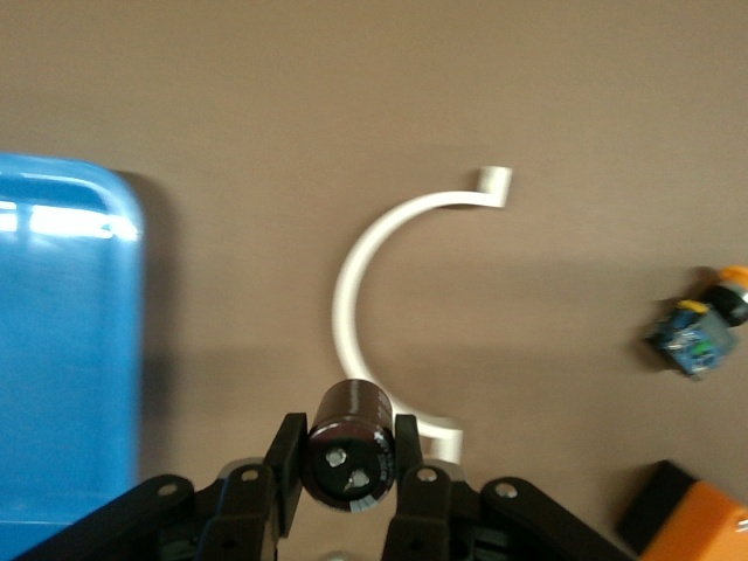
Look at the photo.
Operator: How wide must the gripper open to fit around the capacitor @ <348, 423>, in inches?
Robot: approx. 1.1 inches
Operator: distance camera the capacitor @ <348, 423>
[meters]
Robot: approx. 0.139 meters
